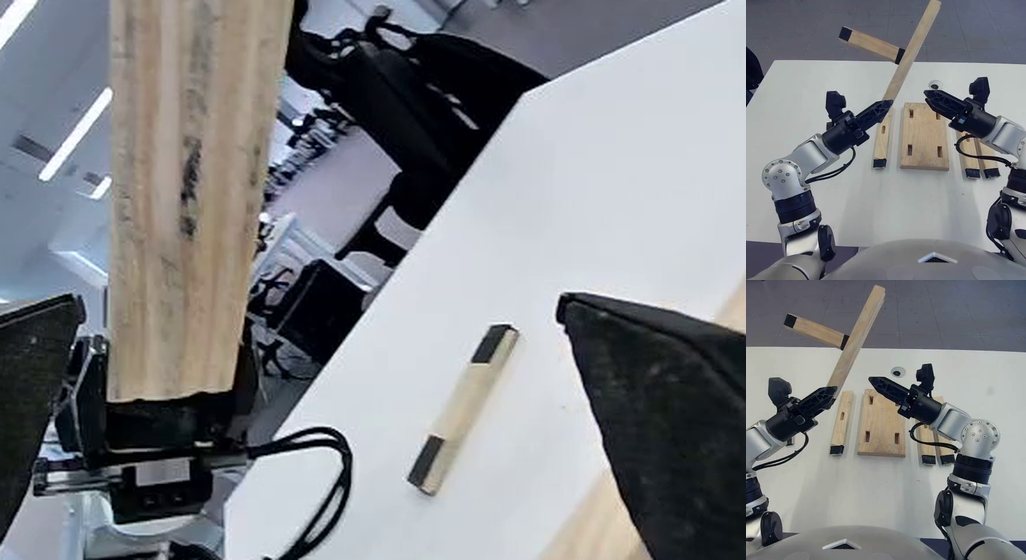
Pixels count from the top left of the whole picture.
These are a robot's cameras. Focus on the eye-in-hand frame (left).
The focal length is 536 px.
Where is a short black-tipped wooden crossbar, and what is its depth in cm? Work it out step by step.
Position in the image: (461, 431)
Opposite edges: (418, 490), (506, 324)
Size in pixels = √((506 − 418)² + (490 − 324)²) = 188 px
Actual size ≈ 13.9 cm
Distance from the camera = focal length × actual size / size in pixels = 536 × 13.9 / 188 = 39.6 cm
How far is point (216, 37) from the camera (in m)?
0.132
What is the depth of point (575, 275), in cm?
39.9
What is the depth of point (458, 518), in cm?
34.7
